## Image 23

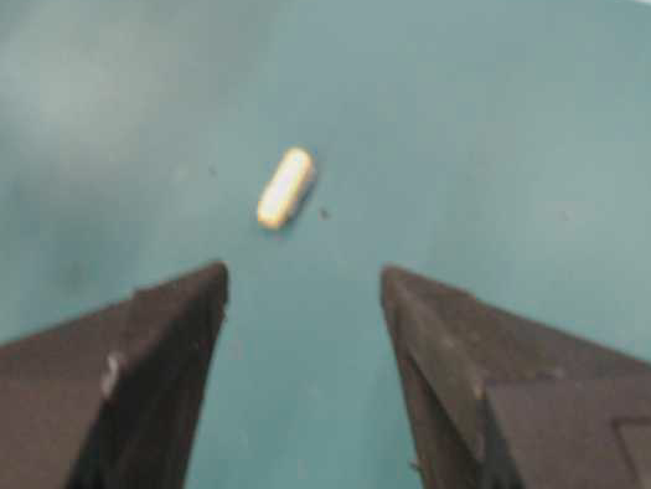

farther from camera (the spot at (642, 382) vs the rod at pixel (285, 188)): the rod at pixel (285, 188)
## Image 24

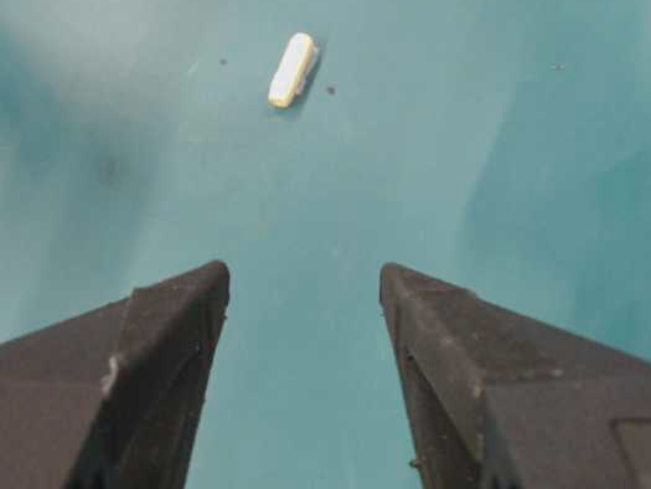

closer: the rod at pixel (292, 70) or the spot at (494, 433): the spot at (494, 433)
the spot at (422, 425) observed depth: 12.5 cm
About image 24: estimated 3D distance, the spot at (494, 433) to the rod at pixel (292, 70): 19.3 cm
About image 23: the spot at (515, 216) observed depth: 24.5 cm
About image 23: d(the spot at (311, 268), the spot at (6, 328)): 8.8 cm
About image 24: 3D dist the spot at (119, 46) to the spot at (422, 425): 18.9 cm
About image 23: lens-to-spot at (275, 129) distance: 25.1 cm
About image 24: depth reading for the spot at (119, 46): 26.7 cm
